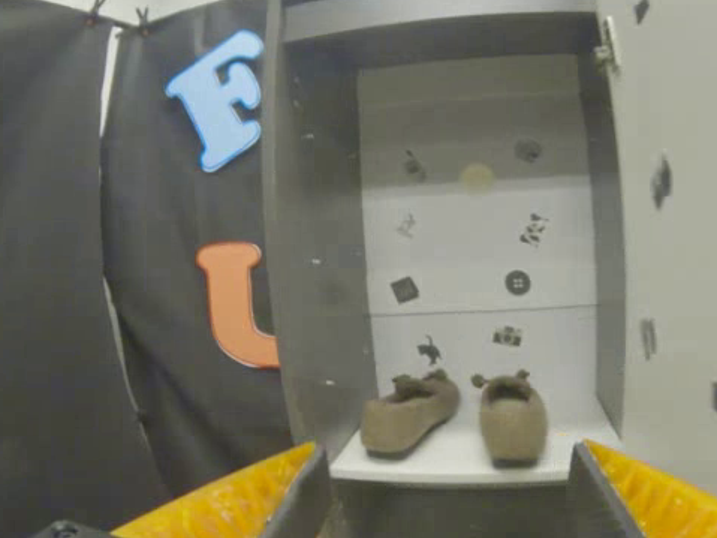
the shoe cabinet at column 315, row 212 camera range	644 mm
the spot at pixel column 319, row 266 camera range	646 mm
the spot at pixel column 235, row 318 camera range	1099 mm
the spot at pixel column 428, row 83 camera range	740 mm
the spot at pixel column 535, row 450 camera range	509 mm
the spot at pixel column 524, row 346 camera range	716 mm
